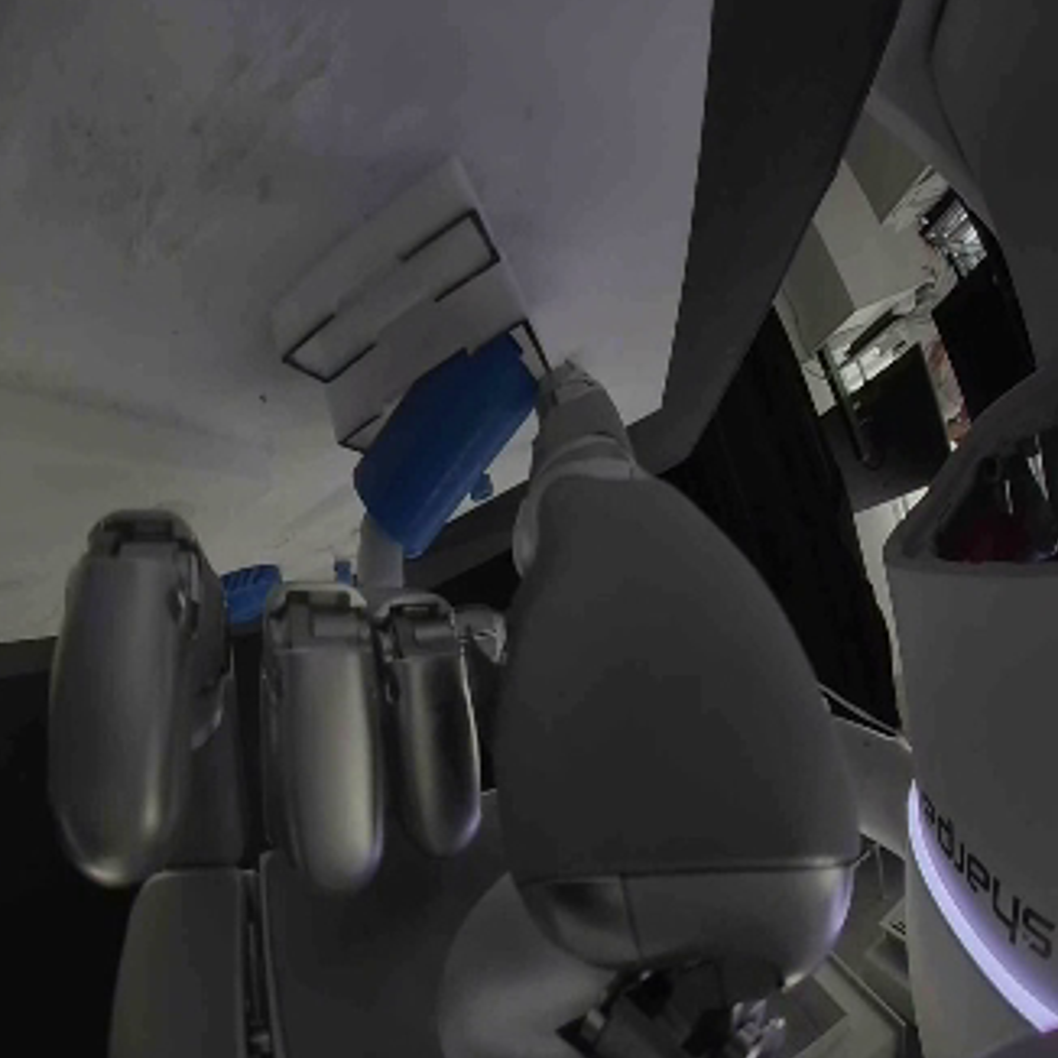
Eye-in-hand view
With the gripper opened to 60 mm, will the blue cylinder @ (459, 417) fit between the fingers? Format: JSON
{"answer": true}

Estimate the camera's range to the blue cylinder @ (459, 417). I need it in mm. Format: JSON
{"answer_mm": 120}

